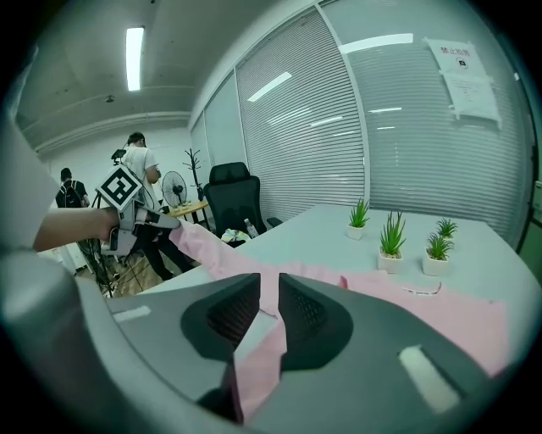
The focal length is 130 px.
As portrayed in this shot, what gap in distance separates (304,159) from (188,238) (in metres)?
0.87

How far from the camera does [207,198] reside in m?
1.09

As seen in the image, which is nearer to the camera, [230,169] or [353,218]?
[353,218]

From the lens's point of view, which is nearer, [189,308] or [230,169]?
[189,308]

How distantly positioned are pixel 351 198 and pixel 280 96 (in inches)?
36.86

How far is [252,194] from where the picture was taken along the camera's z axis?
1.17m

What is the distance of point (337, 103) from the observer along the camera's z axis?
57.9 cm

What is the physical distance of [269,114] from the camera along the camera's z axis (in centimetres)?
93.1

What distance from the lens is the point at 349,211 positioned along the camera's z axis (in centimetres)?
63.0

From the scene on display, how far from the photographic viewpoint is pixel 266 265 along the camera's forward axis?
32.5 centimetres

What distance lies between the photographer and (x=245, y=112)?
44.15 inches

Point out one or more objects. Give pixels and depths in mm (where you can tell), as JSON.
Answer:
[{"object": "sleeve", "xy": [199, 242], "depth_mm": 260}, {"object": "long-sleeved shirt", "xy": [457, 318]}]

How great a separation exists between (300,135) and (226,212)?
875 mm

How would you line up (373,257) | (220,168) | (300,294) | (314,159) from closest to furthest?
(300,294) → (373,257) → (314,159) → (220,168)

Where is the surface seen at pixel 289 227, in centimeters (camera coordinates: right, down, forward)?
(7.9, 6.6, 55.5)

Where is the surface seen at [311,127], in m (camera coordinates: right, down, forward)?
(0.270, -0.571, 0.749)

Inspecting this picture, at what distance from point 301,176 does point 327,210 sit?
1.177 feet

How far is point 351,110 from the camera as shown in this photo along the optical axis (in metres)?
0.55
